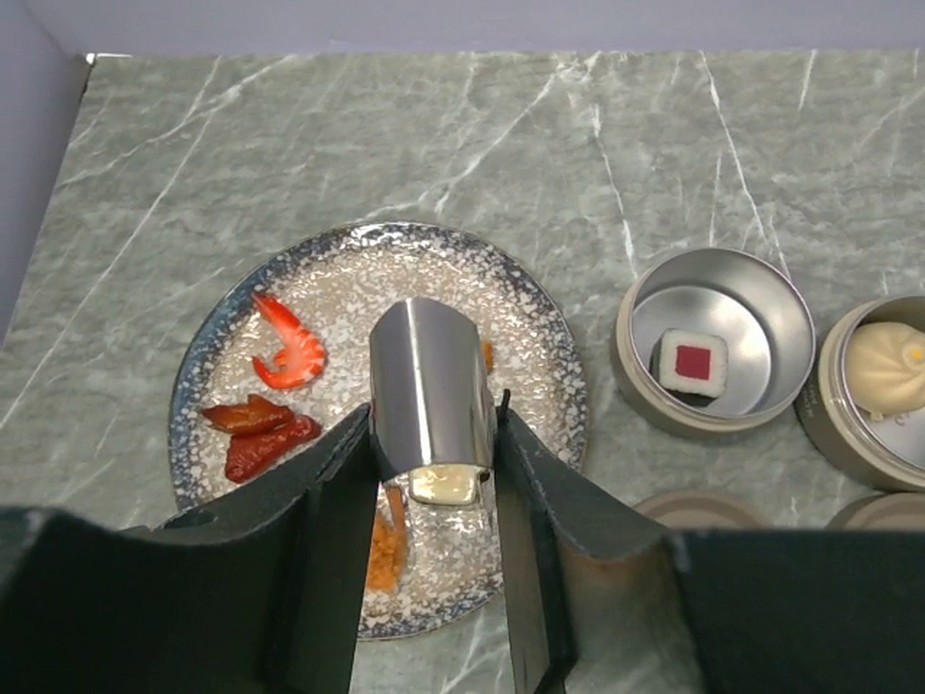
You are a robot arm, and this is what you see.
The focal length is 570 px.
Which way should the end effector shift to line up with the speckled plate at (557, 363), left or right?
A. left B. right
B
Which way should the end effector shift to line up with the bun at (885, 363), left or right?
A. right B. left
A
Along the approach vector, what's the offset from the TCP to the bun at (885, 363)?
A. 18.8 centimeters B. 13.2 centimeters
B
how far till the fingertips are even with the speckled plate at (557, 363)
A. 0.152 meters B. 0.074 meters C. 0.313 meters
A
